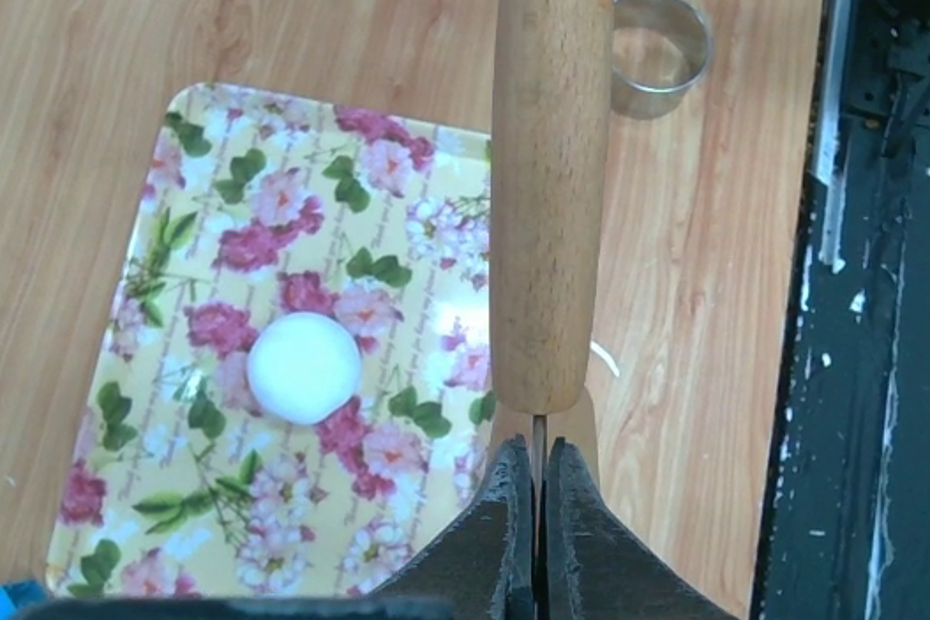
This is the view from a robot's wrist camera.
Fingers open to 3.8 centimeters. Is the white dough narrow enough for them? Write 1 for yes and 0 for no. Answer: 0
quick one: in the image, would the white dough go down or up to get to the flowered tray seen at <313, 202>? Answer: up
